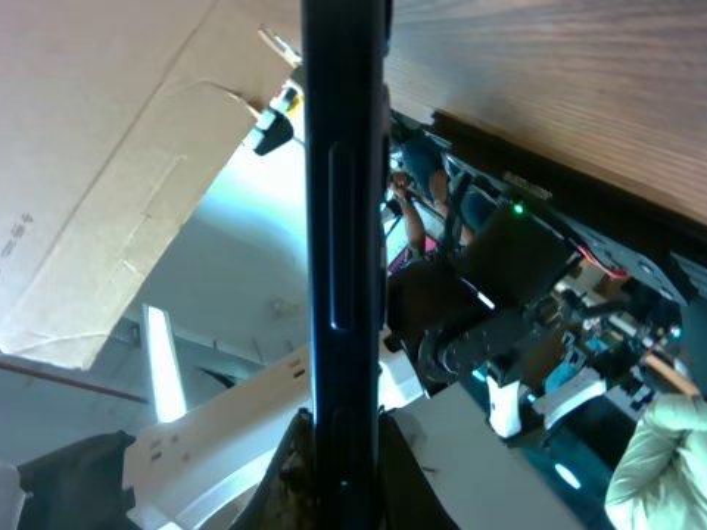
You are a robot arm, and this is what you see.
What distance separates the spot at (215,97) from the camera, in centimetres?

82.3 cm.

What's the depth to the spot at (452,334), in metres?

About 0.319 m from the camera.

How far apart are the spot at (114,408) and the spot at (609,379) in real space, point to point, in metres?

Around 3.927 m, point to point.

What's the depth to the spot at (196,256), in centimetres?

464.8 cm or so.

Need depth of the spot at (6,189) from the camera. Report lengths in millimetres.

I'd estimate 752 mm.

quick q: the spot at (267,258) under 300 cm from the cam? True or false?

False

